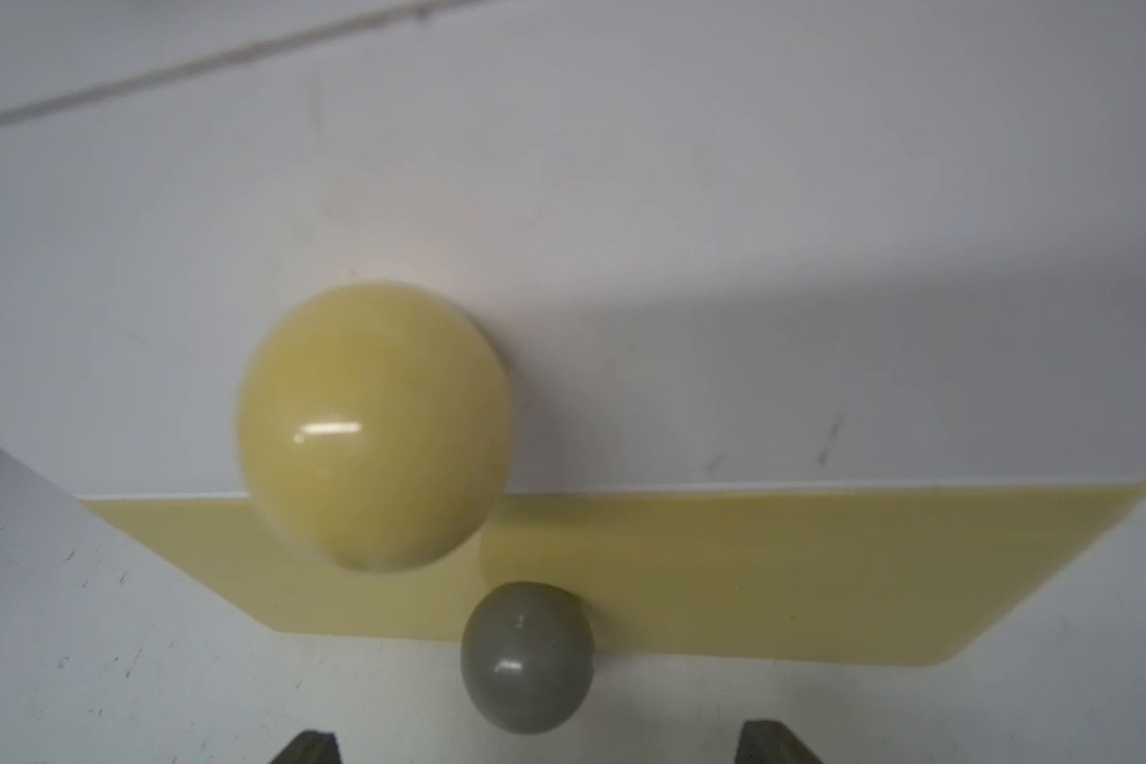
how far the yellow knob @ (374, 402) from the small grey ball knob @ (525, 643)
A) 4 cm B) 2 cm C) 7 cm
Answer: C)
Would the small grey ball knob @ (525, 643) go between two walls 4.4 cm apart?
A) No B) Yes
Answer: B)
How far off is the yellow knob @ (374, 402) from whoever took this picture?
A) 2 cm B) 5 cm C) 1 cm D) 3 cm
Answer: B)
